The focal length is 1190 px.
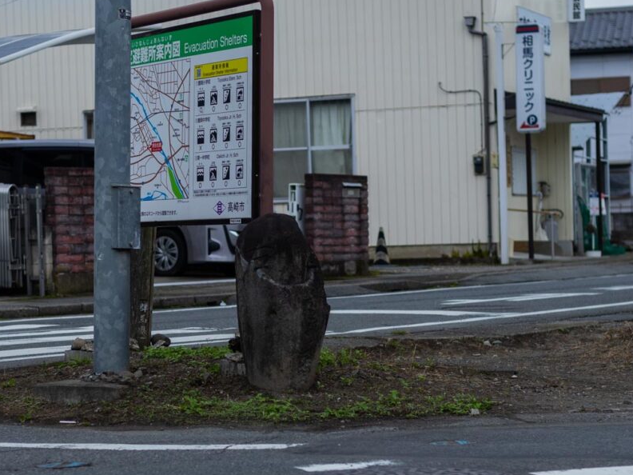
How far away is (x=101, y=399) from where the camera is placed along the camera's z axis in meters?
7.09

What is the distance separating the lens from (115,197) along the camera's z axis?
23.9ft

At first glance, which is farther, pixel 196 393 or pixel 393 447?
pixel 196 393

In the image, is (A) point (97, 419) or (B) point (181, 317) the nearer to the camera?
(A) point (97, 419)

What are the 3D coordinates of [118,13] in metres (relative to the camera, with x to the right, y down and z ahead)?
(-1.23, -1.39, 7.34)

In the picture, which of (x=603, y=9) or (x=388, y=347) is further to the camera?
(x=603, y=9)

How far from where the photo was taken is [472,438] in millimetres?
6063

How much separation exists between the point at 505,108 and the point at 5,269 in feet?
42.8

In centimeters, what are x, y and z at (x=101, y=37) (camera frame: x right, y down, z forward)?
(-132, -123, 730)

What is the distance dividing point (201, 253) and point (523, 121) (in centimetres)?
864

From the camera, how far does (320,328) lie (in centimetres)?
701

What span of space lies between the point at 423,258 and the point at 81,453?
2042cm

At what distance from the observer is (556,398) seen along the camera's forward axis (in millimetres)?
7548

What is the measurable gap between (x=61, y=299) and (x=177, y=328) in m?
3.90

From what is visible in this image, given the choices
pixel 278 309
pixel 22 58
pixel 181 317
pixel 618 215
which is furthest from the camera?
pixel 618 215

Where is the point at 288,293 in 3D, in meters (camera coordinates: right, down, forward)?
(-0.16, 0.33, 6.89)

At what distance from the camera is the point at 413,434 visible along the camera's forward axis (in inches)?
245

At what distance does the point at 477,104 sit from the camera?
2573 centimetres

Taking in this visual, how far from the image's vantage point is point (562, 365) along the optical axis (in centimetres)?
932

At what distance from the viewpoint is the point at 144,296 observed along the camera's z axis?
8.61 m

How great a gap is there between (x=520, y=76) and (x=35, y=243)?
39.8ft

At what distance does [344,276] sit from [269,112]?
12955 mm

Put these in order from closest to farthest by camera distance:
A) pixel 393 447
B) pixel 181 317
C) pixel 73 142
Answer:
pixel 393 447 < pixel 181 317 < pixel 73 142
